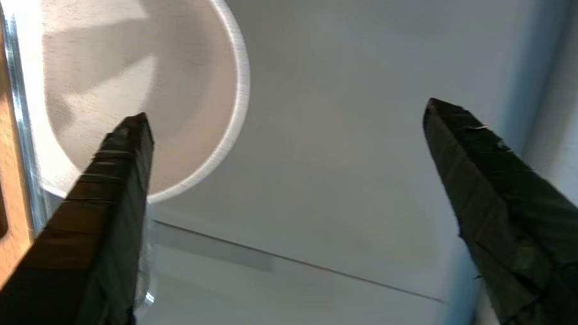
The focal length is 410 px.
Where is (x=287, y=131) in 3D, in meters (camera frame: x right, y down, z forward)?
(-0.002, -0.023, 0.305)

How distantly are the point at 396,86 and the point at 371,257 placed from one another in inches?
5.32

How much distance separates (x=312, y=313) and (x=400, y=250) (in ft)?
0.342

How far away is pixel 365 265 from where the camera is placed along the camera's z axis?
330 millimetres

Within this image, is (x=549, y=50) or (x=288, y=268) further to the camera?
(x=288, y=268)

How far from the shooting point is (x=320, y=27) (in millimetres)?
268

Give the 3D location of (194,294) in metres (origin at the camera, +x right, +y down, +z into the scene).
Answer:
(-0.093, 0.130, 0.405)

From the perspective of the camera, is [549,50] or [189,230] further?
[189,230]

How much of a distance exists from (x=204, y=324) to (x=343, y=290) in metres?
0.160

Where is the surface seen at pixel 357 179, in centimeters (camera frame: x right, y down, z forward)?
(4.9, 1.2, 30.3)

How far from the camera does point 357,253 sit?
0.328m

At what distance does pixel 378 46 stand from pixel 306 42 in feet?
0.153

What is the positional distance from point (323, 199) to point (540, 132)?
0.483ft

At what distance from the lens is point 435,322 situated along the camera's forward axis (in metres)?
0.331

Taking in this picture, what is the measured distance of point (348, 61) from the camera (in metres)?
0.271

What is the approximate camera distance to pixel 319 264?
343mm

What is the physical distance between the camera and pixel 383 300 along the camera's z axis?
337mm

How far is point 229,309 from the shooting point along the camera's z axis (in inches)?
15.64

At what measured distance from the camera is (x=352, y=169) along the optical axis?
301 millimetres

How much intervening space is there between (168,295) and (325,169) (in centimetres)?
22.7
